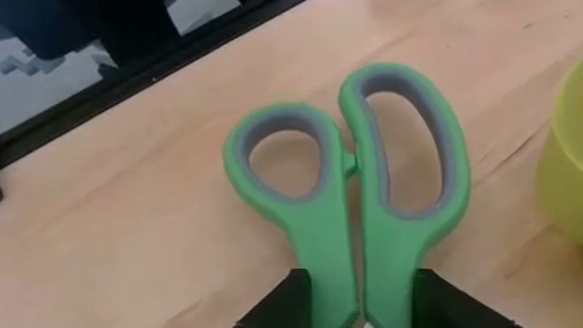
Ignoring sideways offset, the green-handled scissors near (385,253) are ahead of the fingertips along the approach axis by 0.5 inches.
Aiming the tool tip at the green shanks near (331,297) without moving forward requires 0.3 inches left and 0.2 inches down.
